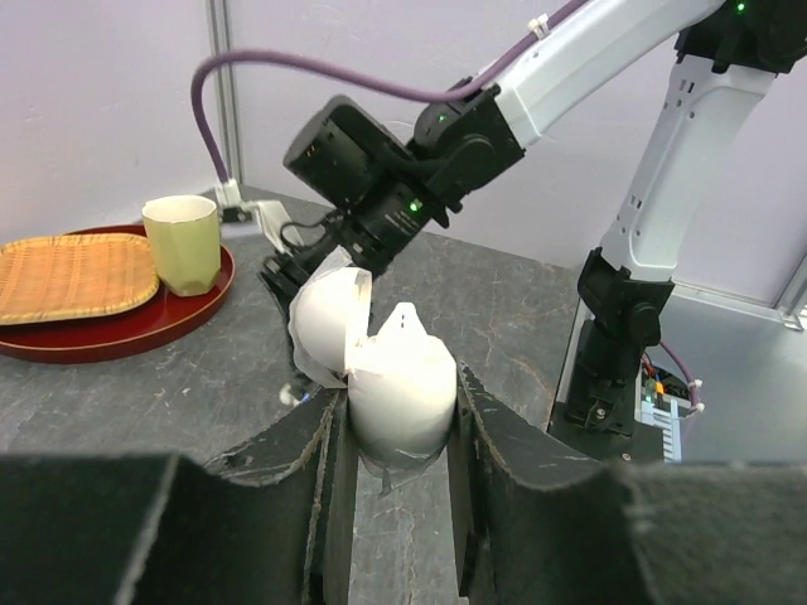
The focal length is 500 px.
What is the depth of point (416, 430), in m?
0.10
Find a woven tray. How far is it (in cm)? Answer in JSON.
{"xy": [66, 276], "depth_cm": 62.4}
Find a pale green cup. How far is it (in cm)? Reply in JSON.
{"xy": [180, 223], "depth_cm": 56.2}
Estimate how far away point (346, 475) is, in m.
0.10
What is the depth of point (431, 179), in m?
0.36
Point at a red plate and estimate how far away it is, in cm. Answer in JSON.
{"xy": [167, 318], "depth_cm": 59.1}
